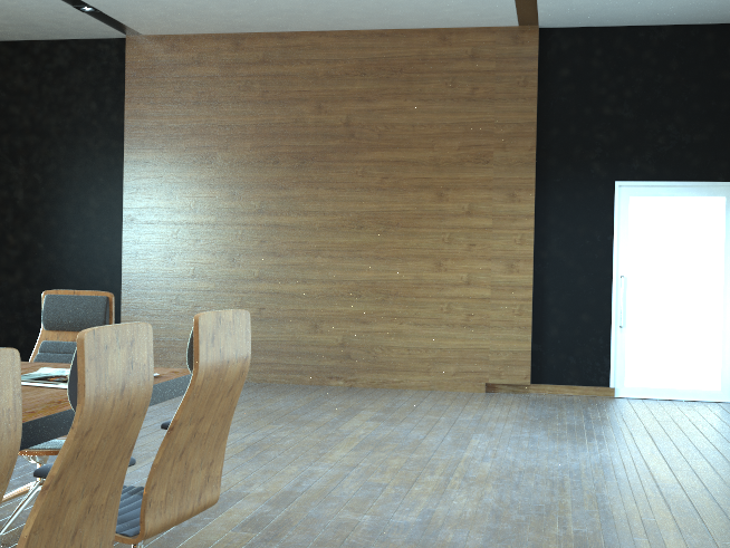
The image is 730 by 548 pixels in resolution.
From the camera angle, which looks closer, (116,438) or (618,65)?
(116,438)

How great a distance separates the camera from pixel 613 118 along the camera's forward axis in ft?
32.5

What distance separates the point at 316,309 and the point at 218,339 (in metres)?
7.12

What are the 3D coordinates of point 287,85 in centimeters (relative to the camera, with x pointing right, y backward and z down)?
(-82, -1043, -199)

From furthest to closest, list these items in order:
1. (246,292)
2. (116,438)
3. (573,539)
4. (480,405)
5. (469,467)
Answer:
(246,292), (480,405), (469,467), (573,539), (116,438)

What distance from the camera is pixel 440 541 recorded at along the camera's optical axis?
4.61m

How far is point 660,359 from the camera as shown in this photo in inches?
388

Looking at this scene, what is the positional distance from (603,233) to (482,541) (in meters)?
5.85

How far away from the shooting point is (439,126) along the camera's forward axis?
10.1 m

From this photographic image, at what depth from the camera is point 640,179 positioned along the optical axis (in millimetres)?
9849

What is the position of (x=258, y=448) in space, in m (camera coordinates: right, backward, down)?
(-0.74, -6.82, 1.20)

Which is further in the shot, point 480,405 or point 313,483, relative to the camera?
point 480,405

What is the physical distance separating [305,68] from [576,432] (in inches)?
192

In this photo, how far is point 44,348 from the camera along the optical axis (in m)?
5.02

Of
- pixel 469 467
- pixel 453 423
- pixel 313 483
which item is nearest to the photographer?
pixel 313 483

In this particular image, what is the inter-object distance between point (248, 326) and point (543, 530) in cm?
215

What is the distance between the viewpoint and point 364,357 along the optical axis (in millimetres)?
10291

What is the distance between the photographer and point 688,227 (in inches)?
386

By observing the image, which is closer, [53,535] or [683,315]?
[53,535]

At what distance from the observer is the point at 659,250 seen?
32.3ft

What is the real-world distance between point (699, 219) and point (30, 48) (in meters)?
7.44

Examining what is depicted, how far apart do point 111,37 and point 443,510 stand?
24.8 feet

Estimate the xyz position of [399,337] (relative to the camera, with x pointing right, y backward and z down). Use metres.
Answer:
(0.35, -10.21, 0.66)
